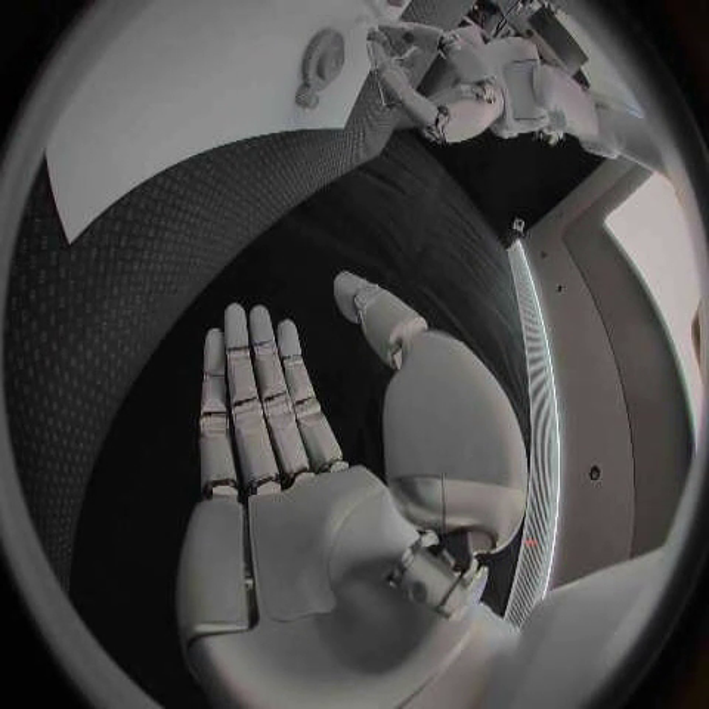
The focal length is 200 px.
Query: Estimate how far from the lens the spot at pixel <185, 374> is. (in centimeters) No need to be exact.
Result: 19 cm
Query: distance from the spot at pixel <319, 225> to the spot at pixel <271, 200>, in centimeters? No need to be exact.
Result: 13 cm
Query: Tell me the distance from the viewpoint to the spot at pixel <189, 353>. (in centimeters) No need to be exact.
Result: 20 cm
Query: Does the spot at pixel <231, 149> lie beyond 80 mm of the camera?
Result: yes
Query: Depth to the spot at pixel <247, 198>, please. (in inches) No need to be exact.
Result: 8 in
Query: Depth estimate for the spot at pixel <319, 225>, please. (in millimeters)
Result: 360 mm
